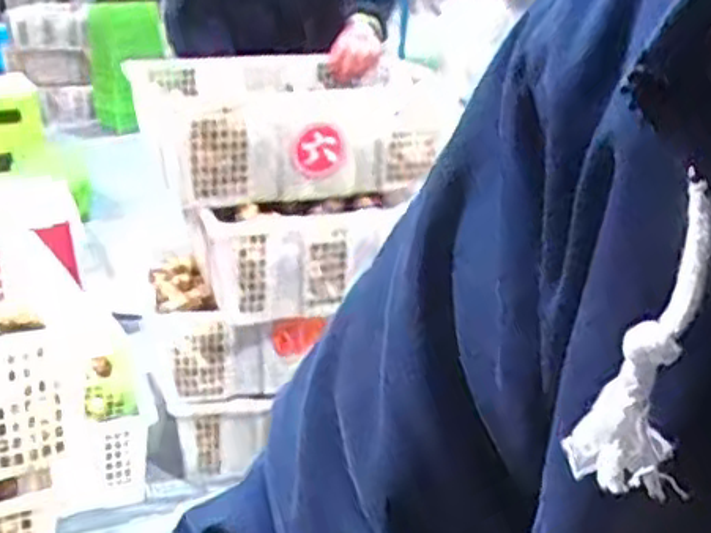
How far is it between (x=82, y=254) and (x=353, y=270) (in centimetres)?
99.3

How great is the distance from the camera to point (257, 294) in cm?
130.8

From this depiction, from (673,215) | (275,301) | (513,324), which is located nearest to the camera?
(673,215)

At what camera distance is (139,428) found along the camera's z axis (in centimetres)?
145.5

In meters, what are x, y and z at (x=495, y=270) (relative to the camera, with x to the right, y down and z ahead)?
(0.037, 0.001, 0.244)

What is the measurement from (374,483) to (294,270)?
105.5cm

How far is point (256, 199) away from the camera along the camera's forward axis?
1336mm

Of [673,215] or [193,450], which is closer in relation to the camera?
[673,215]

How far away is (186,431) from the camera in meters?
1.482

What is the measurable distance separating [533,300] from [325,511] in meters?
0.123

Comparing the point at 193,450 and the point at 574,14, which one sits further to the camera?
the point at 193,450

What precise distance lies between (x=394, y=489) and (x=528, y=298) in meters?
0.087

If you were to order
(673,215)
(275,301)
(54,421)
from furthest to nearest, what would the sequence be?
(275,301), (54,421), (673,215)

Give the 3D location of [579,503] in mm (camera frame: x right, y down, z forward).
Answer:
(52, 55, 213)

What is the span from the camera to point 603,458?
19.2 centimetres

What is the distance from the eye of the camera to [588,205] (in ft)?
0.669

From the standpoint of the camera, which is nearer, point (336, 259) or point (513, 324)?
point (513, 324)

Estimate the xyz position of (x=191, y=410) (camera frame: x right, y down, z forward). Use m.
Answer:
(-0.264, 0.233, 1.459)

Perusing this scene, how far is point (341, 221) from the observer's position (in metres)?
1.358

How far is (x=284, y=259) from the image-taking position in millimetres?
1321

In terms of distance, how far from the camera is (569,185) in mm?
213

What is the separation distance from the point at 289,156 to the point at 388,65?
0.386m

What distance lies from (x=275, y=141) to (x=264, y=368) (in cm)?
39.5
